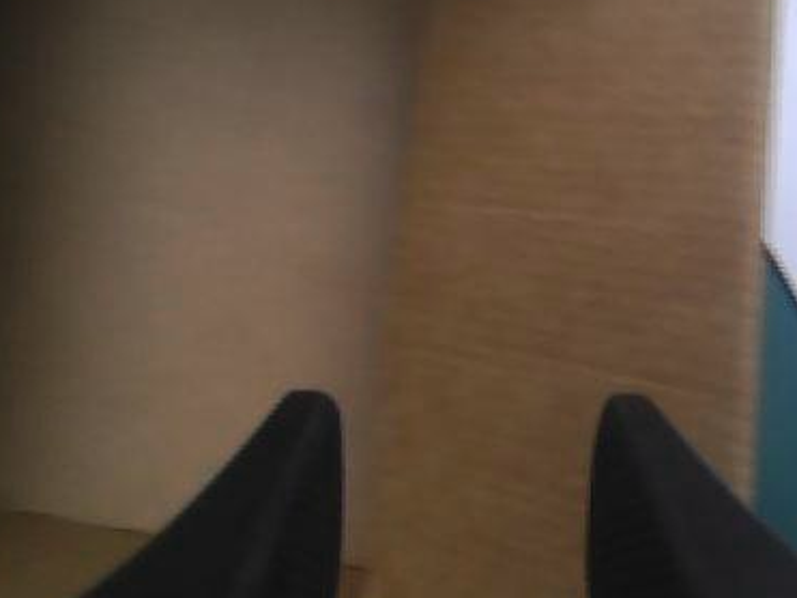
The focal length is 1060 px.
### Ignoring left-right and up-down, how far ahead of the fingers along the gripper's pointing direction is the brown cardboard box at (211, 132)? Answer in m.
Approximately 0.176 m.

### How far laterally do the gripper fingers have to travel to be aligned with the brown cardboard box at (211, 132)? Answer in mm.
69 mm to the left.

